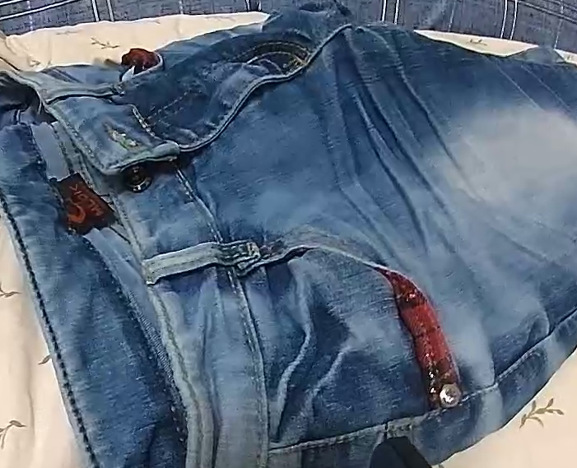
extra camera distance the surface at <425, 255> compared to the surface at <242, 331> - 4.8 centimeters
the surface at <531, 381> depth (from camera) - 20.7 centimeters
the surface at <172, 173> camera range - 25.4 centimeters
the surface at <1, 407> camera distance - 16.5 centimeters
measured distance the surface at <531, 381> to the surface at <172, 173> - 20.2 centimeters
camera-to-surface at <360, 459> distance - 16.9 centimeters
